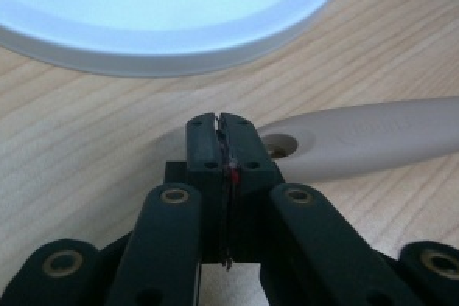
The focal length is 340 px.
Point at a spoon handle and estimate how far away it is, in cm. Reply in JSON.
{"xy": [392, 134], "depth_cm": 10.9}
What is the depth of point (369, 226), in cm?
11.2
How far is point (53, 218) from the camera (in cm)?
10.0
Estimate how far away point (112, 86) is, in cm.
12.1
